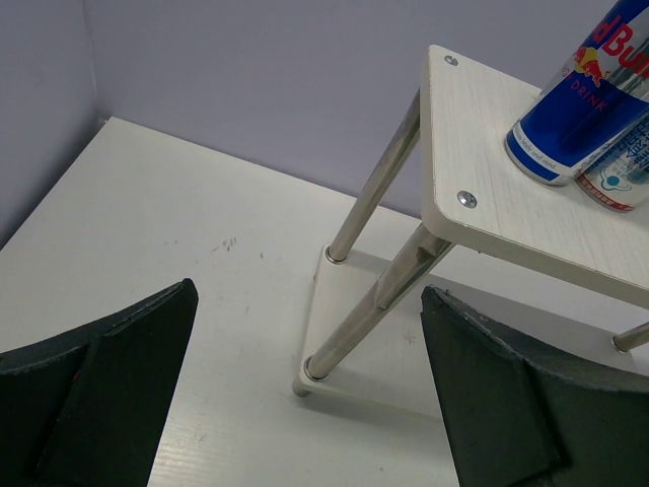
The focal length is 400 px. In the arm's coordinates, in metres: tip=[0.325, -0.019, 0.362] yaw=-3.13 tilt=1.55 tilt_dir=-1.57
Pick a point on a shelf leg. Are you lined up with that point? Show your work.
Shelf leg: at (424, 249)
Where the gripper would land if it went straight down: (211, 460)
Error right in the image ≈ 0.085 m
Error up in the image ≈ 0.072 m
Image right, in the arm's axes = (cos(yaw), sin(yaw)) = (cos(-3.13), sin(-3.13)) = (-1.000, -0.012)
Image up, in the arm's axes = (-sin(yaw), cos(yaw)) = (0.012, -1.000)
Move = error right × image right + error up × image up = 0.085 × (-1.000, -0.012) + 0.072 × (0.012, -1.000) = (-0.084, -0.073) m
Goal = tip + move = (0.325, -0.019) + (-0.084, -0.073) = (0.241, -0.092) m
Length of the move = √((-0.084)² + (-0.073)²) = 0.111 m
Lined up (within 0.02 m)? 0.111 ≥ 0.02, so no
